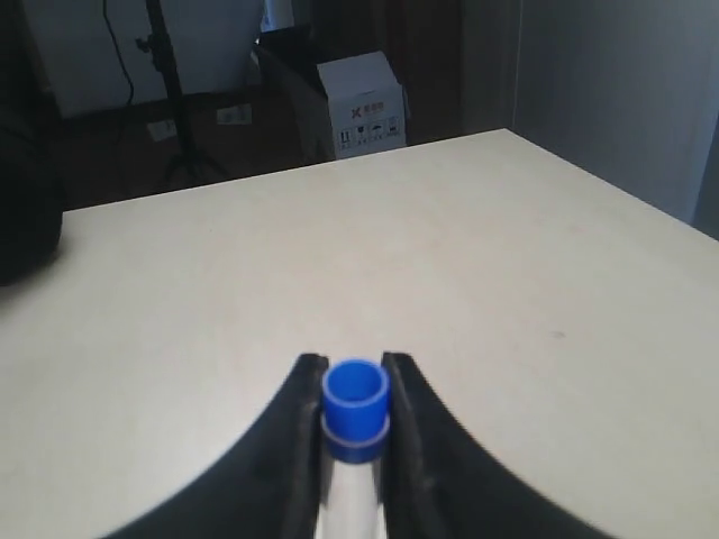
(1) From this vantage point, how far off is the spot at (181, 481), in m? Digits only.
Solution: 0.311
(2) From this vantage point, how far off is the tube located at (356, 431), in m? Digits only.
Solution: 0.093
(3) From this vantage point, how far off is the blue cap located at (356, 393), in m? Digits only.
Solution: 0.103
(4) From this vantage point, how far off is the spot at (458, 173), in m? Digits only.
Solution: 0.655
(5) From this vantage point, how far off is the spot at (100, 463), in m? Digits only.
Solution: 0.326
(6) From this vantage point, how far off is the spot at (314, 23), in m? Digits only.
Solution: 2.079
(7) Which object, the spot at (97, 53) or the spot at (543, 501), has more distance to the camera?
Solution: spot at (97, 53)
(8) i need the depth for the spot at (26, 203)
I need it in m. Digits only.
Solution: 0.497
